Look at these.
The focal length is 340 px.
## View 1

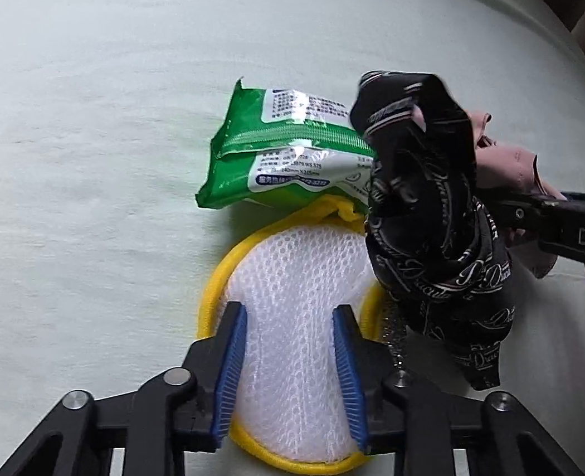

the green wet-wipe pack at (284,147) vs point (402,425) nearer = point (402,425)
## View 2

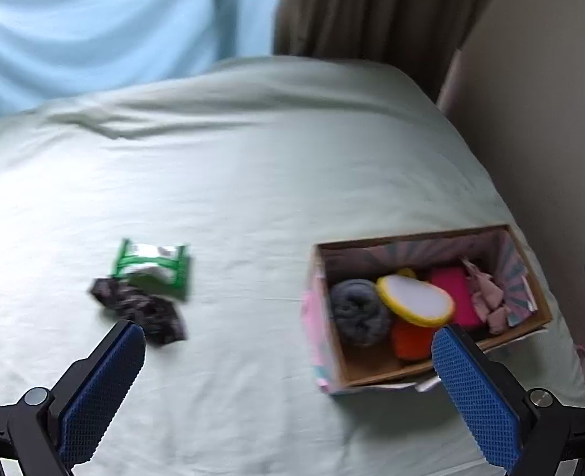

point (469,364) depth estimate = 3.2 inches
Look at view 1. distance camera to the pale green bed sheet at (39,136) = 5.4 inches
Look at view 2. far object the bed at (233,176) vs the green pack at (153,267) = the bed
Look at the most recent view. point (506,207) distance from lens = 22.5 inches
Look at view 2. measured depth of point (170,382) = 13.9 inches
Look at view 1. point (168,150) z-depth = 6.1 inches
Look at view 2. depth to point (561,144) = 21.6 inches
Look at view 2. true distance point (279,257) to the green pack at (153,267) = 6.6 inches
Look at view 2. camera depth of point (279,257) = 18.4 inches
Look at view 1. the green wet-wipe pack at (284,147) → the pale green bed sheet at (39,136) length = 5.1 inches
